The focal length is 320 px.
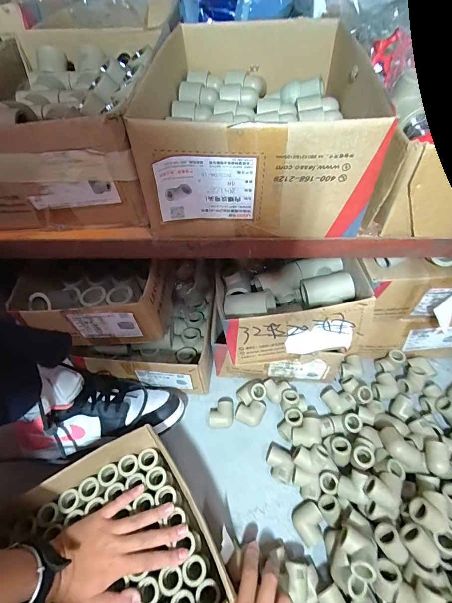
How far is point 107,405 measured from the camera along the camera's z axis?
0.485 meters

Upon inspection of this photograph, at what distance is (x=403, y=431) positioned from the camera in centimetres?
49.8

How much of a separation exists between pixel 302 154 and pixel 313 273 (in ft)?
0.795

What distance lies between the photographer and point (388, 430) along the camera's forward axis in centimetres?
46.3

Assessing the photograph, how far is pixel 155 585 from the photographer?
0.373 meters

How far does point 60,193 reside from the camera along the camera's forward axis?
0.325 metres

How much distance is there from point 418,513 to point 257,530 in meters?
0.213

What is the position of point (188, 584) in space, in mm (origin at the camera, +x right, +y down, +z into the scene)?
(-43, 325, 371)

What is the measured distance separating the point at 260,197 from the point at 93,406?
1.263ft

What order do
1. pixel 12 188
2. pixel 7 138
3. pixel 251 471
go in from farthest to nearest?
pixel 251 471 > pixel 12 188 > pixel 7 138

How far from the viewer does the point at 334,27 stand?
441 millimetres

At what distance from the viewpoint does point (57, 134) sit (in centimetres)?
28.0

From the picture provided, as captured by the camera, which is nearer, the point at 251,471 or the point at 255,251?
the point at 255,251

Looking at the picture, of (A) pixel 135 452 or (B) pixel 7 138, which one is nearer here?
(B) pixel 7 138

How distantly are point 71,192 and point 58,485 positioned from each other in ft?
1.198

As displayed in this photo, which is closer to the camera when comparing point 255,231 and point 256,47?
point 255,231

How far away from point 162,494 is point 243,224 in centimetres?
36.8

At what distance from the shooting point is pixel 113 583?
36.7 centimetres

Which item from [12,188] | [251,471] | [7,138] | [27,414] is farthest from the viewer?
[251,471]

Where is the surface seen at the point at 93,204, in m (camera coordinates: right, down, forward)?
(-0.141, -0.103, 0.344)

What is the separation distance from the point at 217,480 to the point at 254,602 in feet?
0.569

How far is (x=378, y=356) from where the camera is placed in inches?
23.41

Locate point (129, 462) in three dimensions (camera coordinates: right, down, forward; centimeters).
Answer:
(-13.9, 23.3, 46.6)
